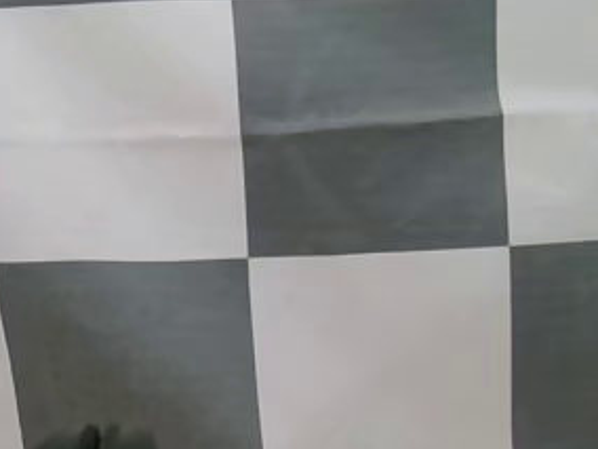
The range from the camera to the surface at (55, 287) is 48.7cm.
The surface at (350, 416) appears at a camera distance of 50.7cm.
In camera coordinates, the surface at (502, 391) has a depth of 51.7cm.
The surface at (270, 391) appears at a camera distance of 50.2cm.
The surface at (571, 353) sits 51.9cm from the camera.
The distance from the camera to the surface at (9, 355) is 49.4cm.
